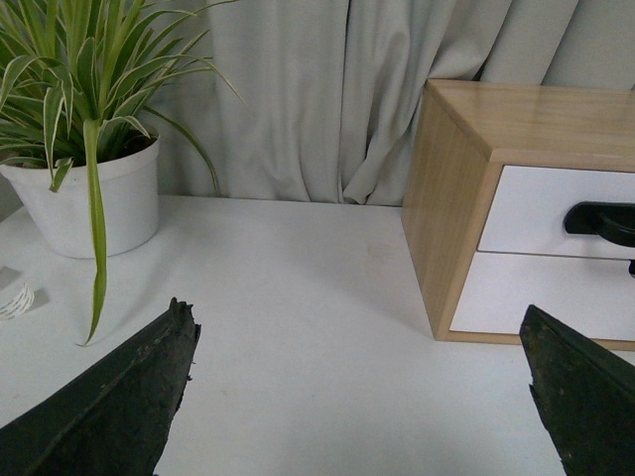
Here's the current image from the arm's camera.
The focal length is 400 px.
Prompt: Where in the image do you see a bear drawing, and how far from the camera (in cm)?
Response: not found

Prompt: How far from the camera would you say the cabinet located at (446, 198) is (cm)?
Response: roughly 40.6 cm

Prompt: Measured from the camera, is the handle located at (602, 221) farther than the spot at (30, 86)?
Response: no

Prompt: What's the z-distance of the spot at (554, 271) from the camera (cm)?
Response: roughly 36.6 cm

